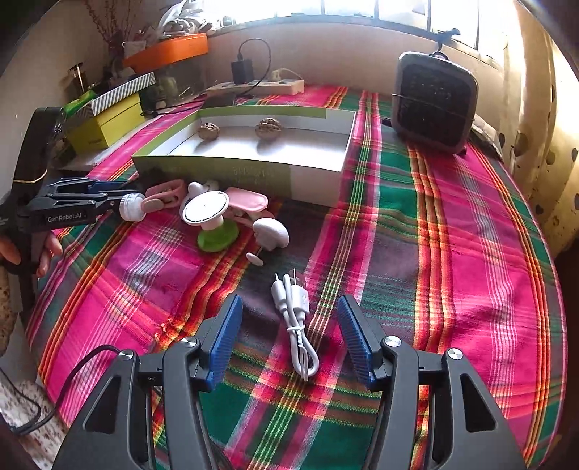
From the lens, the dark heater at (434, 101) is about 0.194 meters away.
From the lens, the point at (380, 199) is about 0.180 meters away.
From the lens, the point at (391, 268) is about 0.139 meters away.
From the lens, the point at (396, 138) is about 0.262 meters away.
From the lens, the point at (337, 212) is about 0.173 meters away.
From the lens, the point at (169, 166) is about 0.206 meters away.
